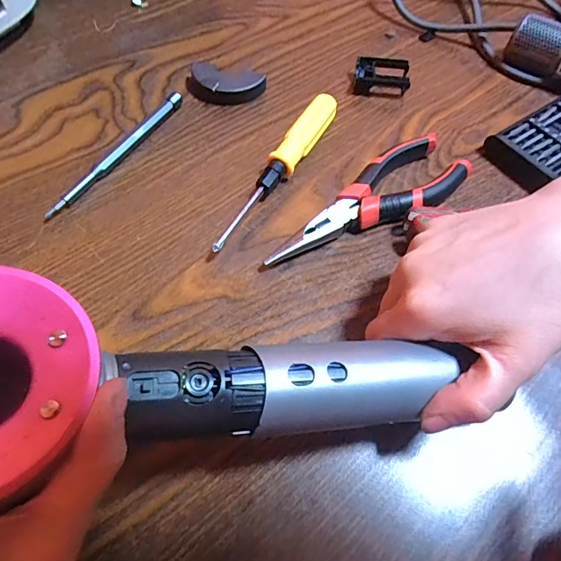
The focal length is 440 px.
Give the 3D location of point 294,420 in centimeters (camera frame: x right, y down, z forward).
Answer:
(0.6, 5.8, 18.5)

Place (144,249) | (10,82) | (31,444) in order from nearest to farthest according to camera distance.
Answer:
(31,444) < (144,249) < (10,82)

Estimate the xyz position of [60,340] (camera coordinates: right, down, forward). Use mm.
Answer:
(-74, 20, 149)

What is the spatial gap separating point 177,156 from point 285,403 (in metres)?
0.211

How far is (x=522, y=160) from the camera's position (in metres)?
0.311

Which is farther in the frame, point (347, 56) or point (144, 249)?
point (347, 56)

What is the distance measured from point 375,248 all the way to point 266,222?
74mm

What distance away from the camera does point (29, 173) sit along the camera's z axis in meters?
0.308

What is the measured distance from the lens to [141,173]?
312mm

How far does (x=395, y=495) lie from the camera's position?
0.703ft

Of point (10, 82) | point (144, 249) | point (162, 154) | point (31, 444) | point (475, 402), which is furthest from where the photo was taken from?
point (10, 82)

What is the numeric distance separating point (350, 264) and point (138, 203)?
0.147 m

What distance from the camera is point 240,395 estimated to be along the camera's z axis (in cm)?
17.5

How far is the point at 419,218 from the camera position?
27.2cm

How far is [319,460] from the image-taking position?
0.726 feet

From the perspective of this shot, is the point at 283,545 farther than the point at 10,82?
No

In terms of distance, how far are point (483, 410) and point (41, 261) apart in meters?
0.255

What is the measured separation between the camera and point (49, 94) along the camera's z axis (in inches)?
13.75

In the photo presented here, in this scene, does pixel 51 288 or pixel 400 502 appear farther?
pixel 400 502

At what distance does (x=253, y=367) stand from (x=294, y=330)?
80mm

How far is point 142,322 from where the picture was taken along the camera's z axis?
256mm

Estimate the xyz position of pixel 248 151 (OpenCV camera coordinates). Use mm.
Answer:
(-24, -95, 328)

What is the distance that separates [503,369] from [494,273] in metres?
0.040
